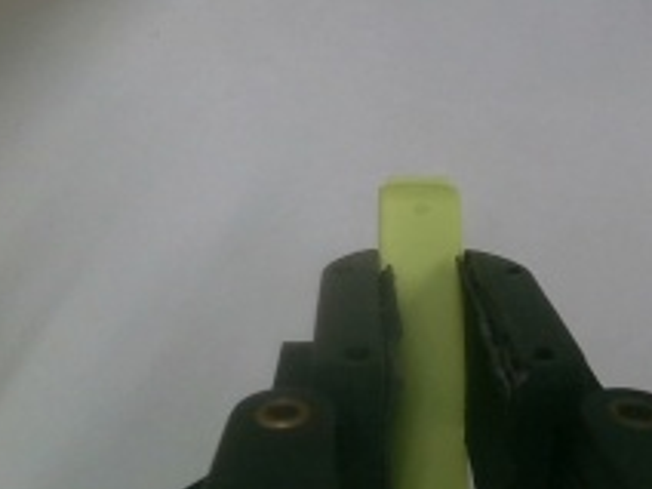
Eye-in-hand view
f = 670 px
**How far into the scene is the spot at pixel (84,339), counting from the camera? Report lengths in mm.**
In camera coordinates, the spot at pixel (84,339) has a depth of 167 mm.

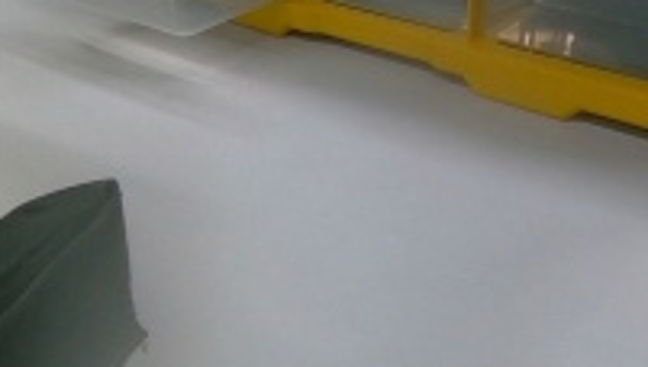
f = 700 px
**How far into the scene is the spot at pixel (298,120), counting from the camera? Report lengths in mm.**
In camera coordinates, the spot at pixel (298,120) has a depth of 334 mm.

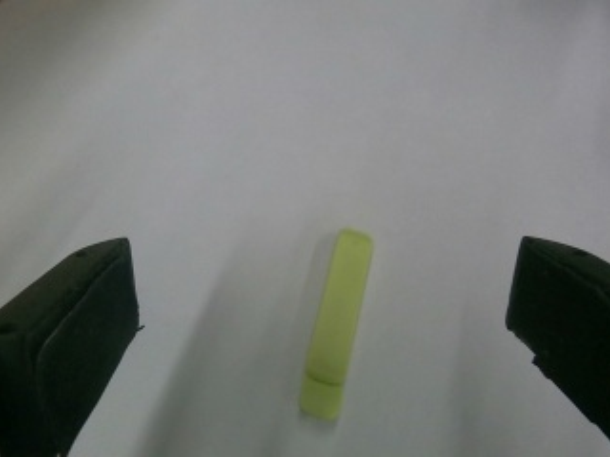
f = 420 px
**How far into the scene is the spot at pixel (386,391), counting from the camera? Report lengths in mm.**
In camera coordinates, the spot at pixel (386,391) has a depth of 146 mm.

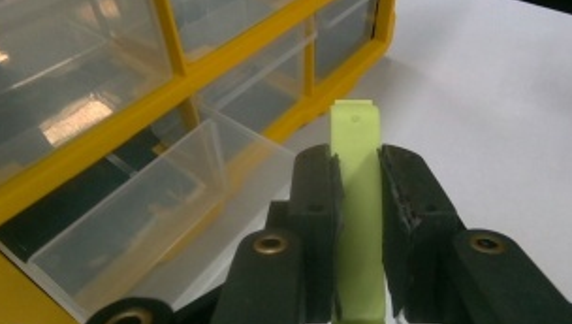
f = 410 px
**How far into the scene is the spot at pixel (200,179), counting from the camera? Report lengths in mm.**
In camera coordinates, the spot at pixel (200,179) has a depth of 258 mm.

